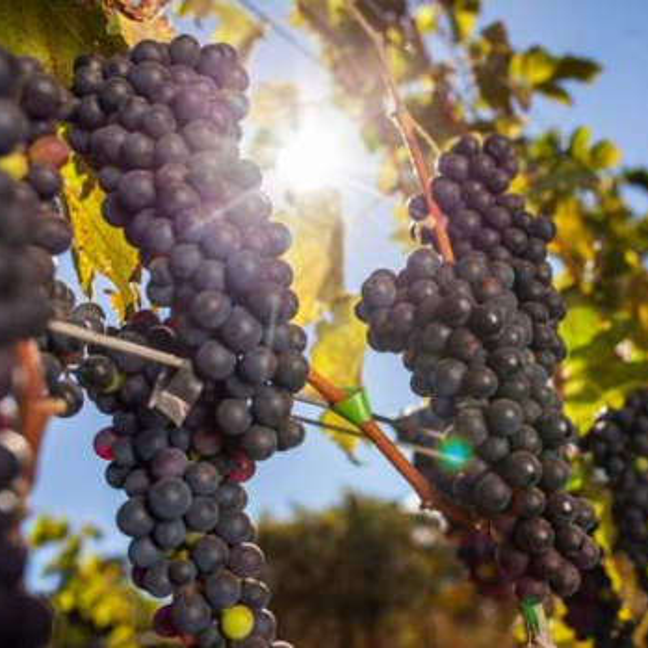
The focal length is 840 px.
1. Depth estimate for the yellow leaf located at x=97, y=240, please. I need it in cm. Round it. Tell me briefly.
The yellow leaf located at x=97, y=240 sits 35 centimeters from the camera.
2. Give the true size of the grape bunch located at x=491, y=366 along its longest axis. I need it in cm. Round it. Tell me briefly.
Measured along its longest side, the grape bunch located at x=491, y=366 is about 17 centimeters.
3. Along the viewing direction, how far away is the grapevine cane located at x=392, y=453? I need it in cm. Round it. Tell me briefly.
The depth of the grapevine cane located at x=392, y=453 is 30 centimeters.
